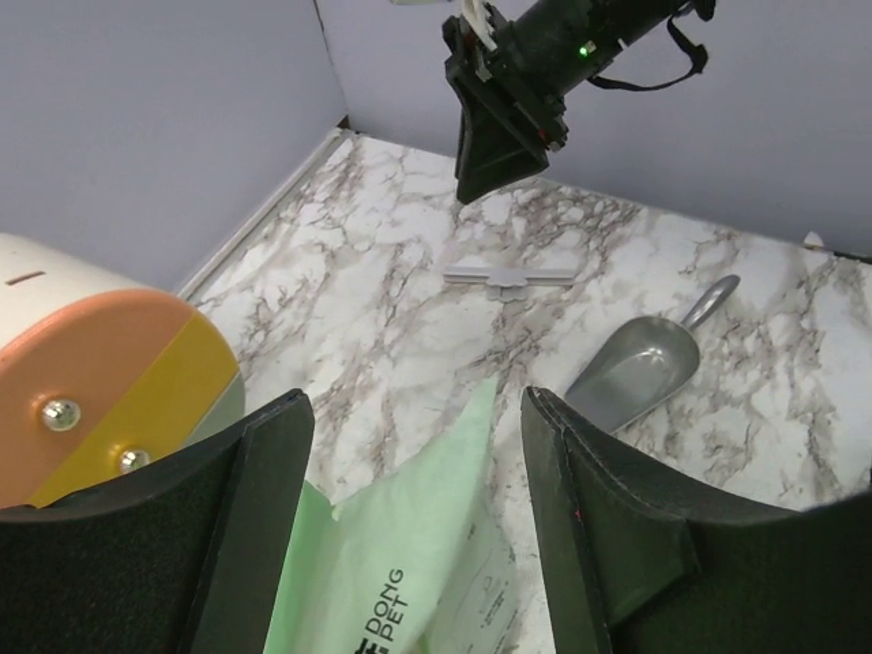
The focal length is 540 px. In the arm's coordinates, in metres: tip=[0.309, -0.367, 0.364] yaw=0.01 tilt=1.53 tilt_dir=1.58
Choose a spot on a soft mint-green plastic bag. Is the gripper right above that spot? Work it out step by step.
Soft mint-green plastic bag: at (401, 568)
Going straight down, the gripper lands at: (458, 558)
Gap right in the image ≈ -0.026 m
Gap up in the image ≈ -0.009 m
Image right, in the arm's axes = (cos(yaw), sin(yaw)) = (cos(0.01), sin(0.01)) = (1.000, 0.010)
Image up, in the arm's axes = (-sin(yaw), cos(yaw)) = (-0.010, 1.000)
Move = gap right * image right + gap up * image up = -0.026 * (1.000, 0.010) + (-0.009) * (-0.010, 1.000) = (-0.026, -0.009) m
Goal = tip + move = (0.309, -0.367) + (-0.026, -0.009) = (0.283, -0.376) m
Distance to move = sqrt((-0.026)^2 + (-0.009)^2) = 0.028 m
Lined up (within 0.02 m)? 0.028 >= 0.02, so no
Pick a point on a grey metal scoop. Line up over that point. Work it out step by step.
Grey metal scoop: at (649, 357)
Going straight down, the gripper lands at: (458, 558)
Gap right in the image ≈ 0.189 m
Gap up in the image ≈ 0.228 m
Image right, in the arm's axes = (cos(yaw), sin(yaw)) = (cos(0.01), sin(0.01)) = (1.000, 0.010)
Image up, in the arm's axes = (-sin(yaw), cos(yaw)) = (-0.010, 1.000)
Move = gap right * image right + gap up * image up = 0.189 * (1.000, 0.010) + 0.228 * (-0.010, 1.000) = (0.187, 0.230) m
Goal = tip + move = (0.309, -0.367) + (0.187, 0.230) = (0.496, -0.137) m
Distance to move = sqrt(0.187^2 + 0.230^2) = 0.296 m
Lined up already (within 0.02 m)? 0.296 >= 0.02, so no
